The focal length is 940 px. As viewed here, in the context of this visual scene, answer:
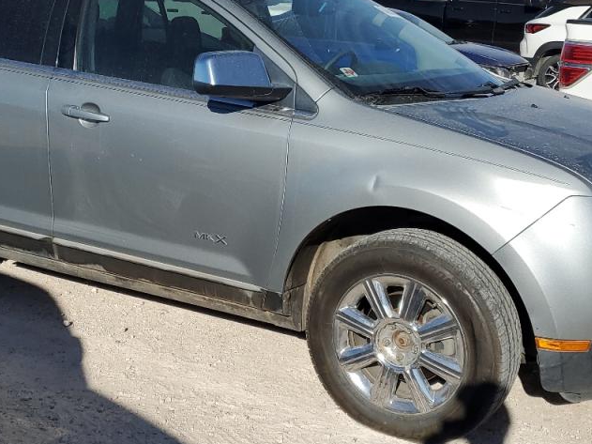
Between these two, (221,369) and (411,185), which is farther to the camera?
(221,369)

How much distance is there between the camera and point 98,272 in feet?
14.7

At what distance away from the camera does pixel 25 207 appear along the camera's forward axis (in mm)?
4598

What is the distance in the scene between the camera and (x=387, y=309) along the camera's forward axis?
3.72 meters

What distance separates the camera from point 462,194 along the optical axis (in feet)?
11.6

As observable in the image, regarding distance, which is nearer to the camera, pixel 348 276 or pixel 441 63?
pixel 348 276

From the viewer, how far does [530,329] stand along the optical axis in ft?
12.0

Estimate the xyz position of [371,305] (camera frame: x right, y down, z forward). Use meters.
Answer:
(0.30, 0.33, 3.77)

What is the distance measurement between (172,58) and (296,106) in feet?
2.34

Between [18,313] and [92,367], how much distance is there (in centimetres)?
87

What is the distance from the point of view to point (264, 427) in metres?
3.86

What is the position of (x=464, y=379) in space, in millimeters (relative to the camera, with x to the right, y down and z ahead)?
(640, 597, 3569)

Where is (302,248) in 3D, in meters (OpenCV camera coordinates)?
(0.03, 0.11, 3.92)

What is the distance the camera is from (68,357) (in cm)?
449

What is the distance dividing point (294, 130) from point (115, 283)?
125 centimetres

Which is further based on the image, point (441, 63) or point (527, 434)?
point (441, 63)

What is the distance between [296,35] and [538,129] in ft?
3.66

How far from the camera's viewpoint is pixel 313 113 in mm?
3842

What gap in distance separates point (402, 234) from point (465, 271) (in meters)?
0.32

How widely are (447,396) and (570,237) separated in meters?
0.79

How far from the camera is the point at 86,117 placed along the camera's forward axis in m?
4.28
